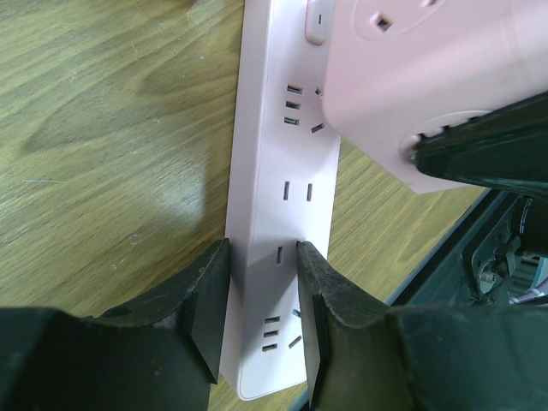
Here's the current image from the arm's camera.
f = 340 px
quick check: the spot at pixel column 364, row 242 or the spot at pixel column 387, row 99 closer to cam?
A) the spot at pixel column 387, row 99
B) the spot at pixel column 364, row 242
Answer: A
Estimate the distance between the camera and the spot at pixel column 64, row 165.
A) 0.08m
B) 0.12m
Answer: B
The spot at pixel column 240, row 366 — depth?
A) 0.28m
B) 0.14m
Answer: B
If I'm looking through this camera, how far away is the spot at pixel column 359, row 25?
A) 0.04m
B) 0.02m
C) 0.09m
Answer: C
Please estimate how far the spot at pixel column 177, row 91 lies from the spot at pixel column 240, row 366.
A) 0.48m
B) 0.24m
C) 0.06m
D) 0.12m
Answer: D
Tell me the distance from the viewpoint to the spot at pixel column 128, row 16.
A) 0.12m
B) 1.07m
C) 0.52m
D) 0.25m
Answer: A
At what distance from the camera does the spot at pixel column 177, row 91 appear?
A) 0.14m
B) 0.23m
Answer: A
